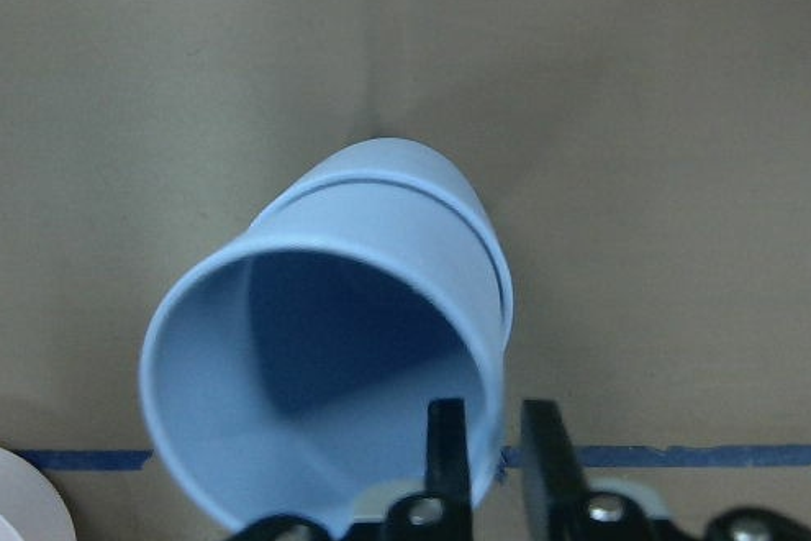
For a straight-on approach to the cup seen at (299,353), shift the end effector 5.2 cm to the left and 0.1 cm up.
